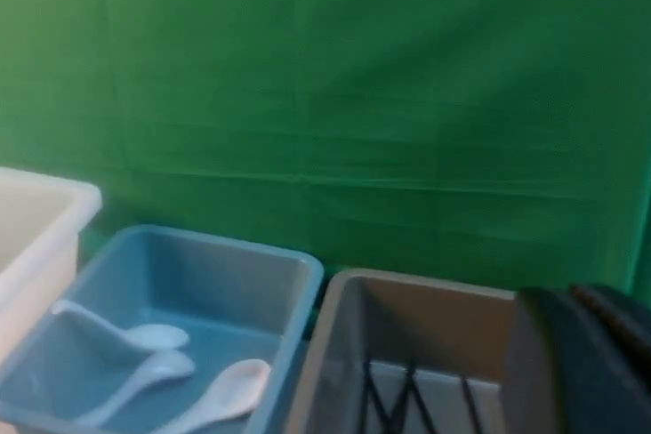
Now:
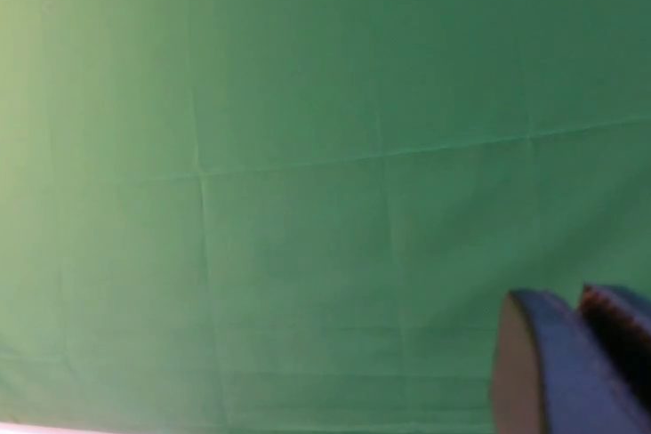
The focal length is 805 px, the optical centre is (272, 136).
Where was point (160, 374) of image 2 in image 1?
[61, 117]
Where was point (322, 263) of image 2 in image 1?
[223, 25]
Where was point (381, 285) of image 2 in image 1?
[281, 50]
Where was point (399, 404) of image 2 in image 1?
[290, 158]
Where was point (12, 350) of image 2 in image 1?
out of view
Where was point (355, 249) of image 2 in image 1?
[257, 13]
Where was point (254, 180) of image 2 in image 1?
out of view
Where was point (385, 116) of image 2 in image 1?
out of view
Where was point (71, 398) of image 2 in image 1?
out of view
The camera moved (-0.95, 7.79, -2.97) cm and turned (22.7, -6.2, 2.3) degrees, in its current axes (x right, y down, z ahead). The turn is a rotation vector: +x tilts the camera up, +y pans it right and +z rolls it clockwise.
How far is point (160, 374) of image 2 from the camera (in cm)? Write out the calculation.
Same point in image 1: (61, 117)
Lens distortion: small
Without the rotation = (61, 117) rotated by (-22.7, 6.2, -2.3) degrees = (147, 455)
Parallax in y = 455 - 374 = 81 px
Pixels from centre = 455 - 136 = 319 px
Depth = (focal length · move down - pixels from centre · move ahead) / parallax = (805 · 7.79 - 319 · (-2.97)) / 81 = (6270.95 - (-947.43)) / 81 = 7218.38 / 81 = 89.1 cm
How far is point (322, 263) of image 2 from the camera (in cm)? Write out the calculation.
Same point in image 1: (223, 25)
Lens distortion: small
Without the rotation = (223, 25) rotated by (-22.7, 6.2, -2.3) degrees = (313, 350)
Parallax in y = 350 - 263 = 87 px
Pixels from centre = 350 - 136 = 214 px
Depth = (focal length · move down - pixels from centre · move ahead) / parallax = (805 · 7.79 - 214 · (-2.97)) / 87 = (6270.95 - (-635.58)) / 87 = 6906.53 / 87 = 79.4 cm
